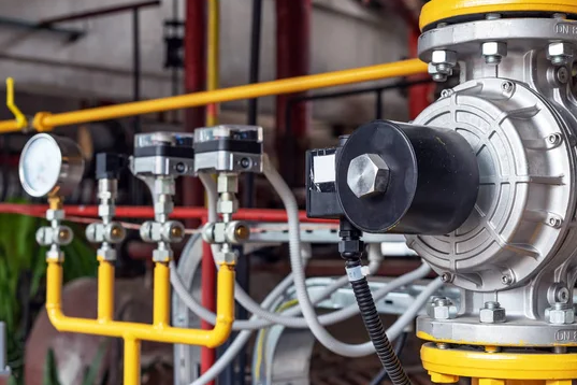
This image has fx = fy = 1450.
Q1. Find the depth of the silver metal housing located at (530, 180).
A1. 134 centimeters

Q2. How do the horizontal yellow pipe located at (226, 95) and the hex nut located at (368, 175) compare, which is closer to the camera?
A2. The hex nut

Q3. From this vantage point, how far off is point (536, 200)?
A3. 135 centimeters

